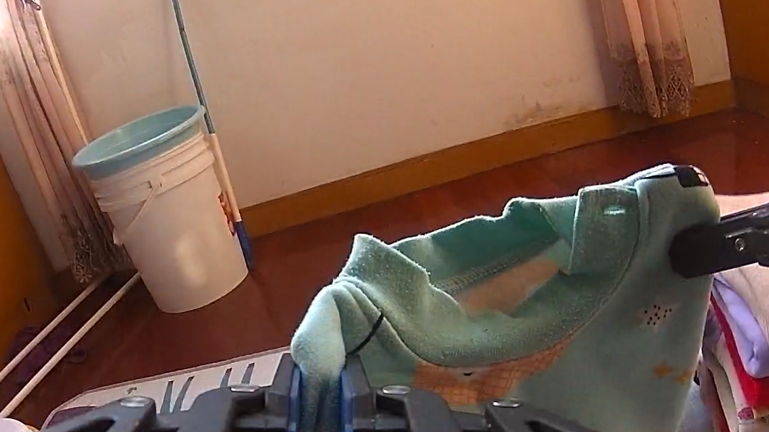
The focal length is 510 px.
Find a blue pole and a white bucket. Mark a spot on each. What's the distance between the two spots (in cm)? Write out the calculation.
Blue pole: pixel (182, 36), depth ≈ 131.3 cm
White bucket: pixel (169, 218), depth ≈ 118.2 cm
Offset in the image plane ≈ 53.3 cm
Depth offset = 131.3 - 118.2 = 13.1 cm
Distance = √(offset in the image plane² + depth offset²) = √(53.3² + 13.1²) = 54.9 cm
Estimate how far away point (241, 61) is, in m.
1.361
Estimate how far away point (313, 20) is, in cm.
130.8
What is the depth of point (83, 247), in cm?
144.4
